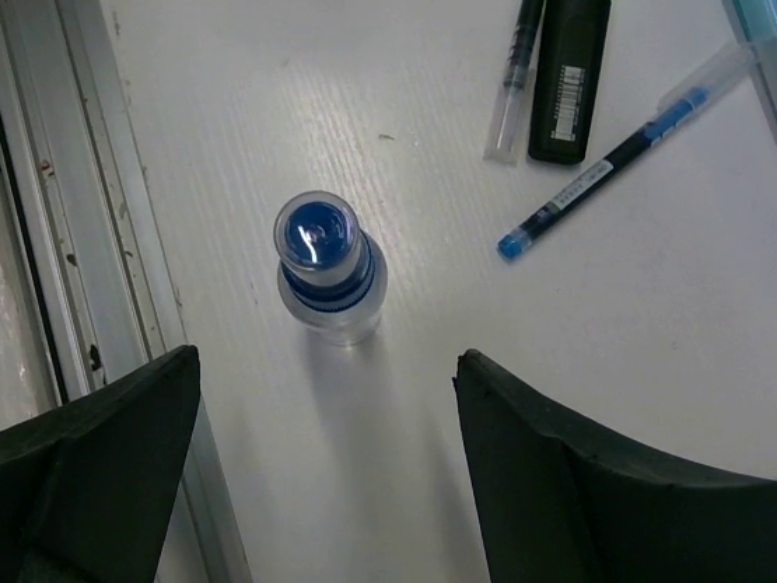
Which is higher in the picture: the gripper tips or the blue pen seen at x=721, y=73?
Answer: In the picture, the blue pen seen at x=721, y=73 appears higher than the gripper tips.
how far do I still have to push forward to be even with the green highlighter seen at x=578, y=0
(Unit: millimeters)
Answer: 166 mm ahead.
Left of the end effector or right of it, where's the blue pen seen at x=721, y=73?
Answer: right
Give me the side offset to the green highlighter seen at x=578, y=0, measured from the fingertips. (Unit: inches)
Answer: Something like 4.1 in right.
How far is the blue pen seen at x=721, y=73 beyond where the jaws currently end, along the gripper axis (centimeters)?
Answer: About 15.1 cm, forward only.
